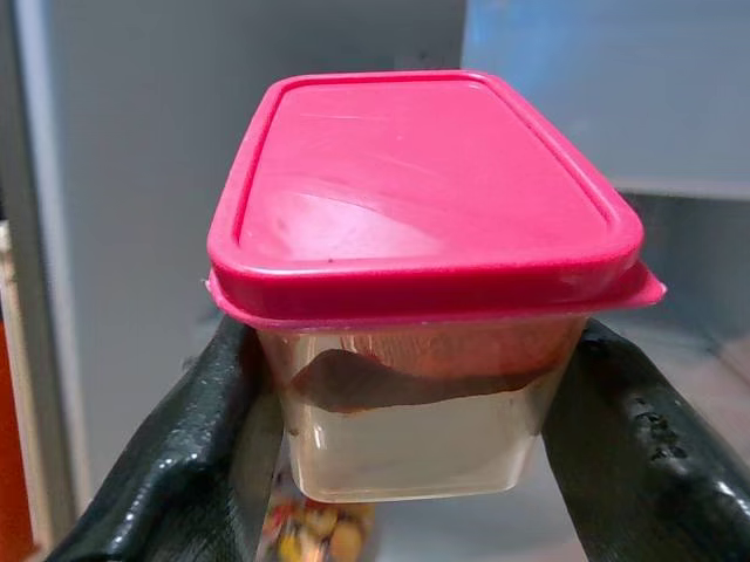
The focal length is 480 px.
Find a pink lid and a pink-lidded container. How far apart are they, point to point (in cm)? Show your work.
Pink lid: at (391, 198), depth ≈ 7.6 cm
Pink-lidded container: at (417, 246), depth ≈ 6.3 cm
Gap in the image plane ≈ 0.9 cm
Depth gap = 7.6 - 6.3 = 1.3 cm
Distance = √(gap in the image plane² + depth gap²) = √(0.9² + 1.3²) = 1.6 cm
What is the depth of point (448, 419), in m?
0.09
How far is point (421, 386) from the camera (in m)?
0.08
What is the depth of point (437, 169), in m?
0.08
